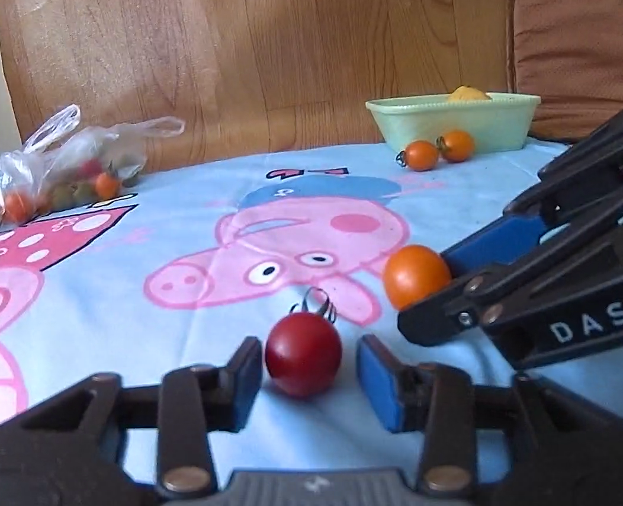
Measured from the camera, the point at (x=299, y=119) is 56.5 centimeters away.
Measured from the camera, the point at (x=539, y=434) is 6.6 centimeters away.
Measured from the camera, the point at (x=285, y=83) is 54.6 centimeters away.
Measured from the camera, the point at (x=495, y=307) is 10.8 centimeters away.
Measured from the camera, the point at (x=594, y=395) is 12.6 centimeters away.
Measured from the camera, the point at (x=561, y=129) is 43.8 centimeters away.
